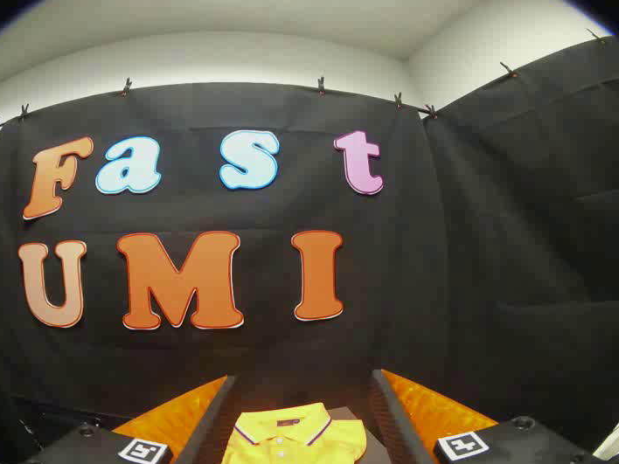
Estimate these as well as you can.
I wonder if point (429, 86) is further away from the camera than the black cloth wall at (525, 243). Yep
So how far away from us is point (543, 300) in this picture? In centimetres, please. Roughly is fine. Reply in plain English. Point (543, 300) lies at roughly 63 centimetres from the camera.
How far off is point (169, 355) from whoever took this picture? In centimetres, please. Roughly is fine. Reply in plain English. The estimated depth of point (169, 355) from the camera is 71 centimetres.
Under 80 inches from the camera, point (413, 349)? Yep
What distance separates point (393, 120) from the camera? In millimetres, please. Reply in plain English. In camera coordinates, point (393, 120) has a depth of 1160 millimetres.
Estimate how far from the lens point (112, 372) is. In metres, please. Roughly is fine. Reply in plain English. Point (112, 372) lies at roughly 0.64 metres from the camera.
